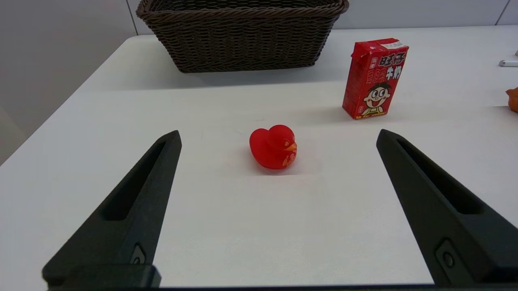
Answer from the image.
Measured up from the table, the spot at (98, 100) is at 0.0 cm.
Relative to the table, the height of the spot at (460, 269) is 11.7 cm.
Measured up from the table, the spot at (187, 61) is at 2.3 cm.
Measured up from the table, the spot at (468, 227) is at 12.7 cm.
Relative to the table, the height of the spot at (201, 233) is 0.0 cm.
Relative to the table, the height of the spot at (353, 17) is 2.6 cm.
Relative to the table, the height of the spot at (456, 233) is 12.3 cm.
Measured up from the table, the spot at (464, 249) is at 12.3 cm.
